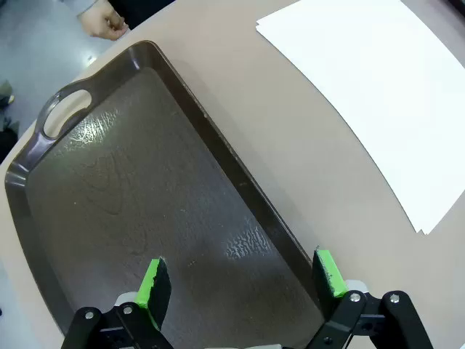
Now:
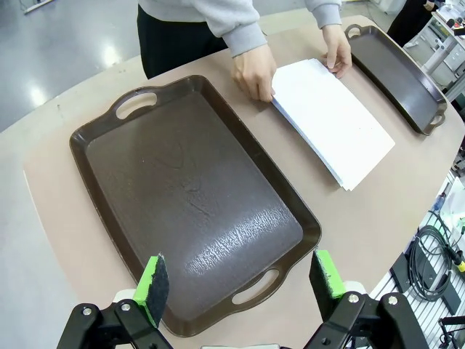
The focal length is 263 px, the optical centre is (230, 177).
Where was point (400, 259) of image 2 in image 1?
out of view
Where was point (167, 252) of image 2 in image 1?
hidden
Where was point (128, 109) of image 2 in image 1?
[60, 120]
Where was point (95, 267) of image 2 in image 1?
[53, 331]
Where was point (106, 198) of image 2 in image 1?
[45, 255]
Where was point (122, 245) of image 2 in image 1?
[65, 319]
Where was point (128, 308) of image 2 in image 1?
on the gripper
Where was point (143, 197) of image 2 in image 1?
[79, 258]
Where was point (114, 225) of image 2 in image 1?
[55, 292]
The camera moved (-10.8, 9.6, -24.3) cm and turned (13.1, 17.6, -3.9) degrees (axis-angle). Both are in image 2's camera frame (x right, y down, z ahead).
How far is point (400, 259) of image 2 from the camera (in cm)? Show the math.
In image 1: out of view, so can't triangulate
Depth by eye ≈ 58.3 cm
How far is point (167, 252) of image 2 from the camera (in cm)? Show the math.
In image 1: hidden, so can't triangulate
Depth by eye ≈ 38.4 cm
